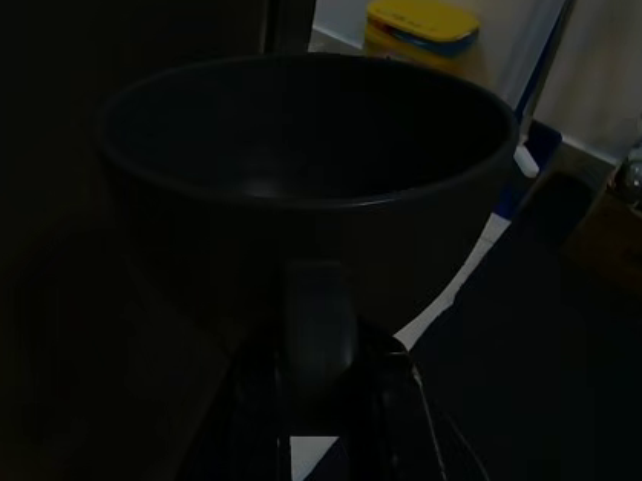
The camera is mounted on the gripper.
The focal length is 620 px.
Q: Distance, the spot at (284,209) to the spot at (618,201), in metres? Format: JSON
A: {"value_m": 1.169}
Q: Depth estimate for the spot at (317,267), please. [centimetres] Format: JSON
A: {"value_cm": 10.2}
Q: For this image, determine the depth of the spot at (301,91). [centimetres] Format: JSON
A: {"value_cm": 21.3}
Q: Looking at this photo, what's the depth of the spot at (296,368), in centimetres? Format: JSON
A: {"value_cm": 8.9}
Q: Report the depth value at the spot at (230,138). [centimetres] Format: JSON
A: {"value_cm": 21.1}
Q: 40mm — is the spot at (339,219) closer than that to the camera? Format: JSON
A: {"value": false}
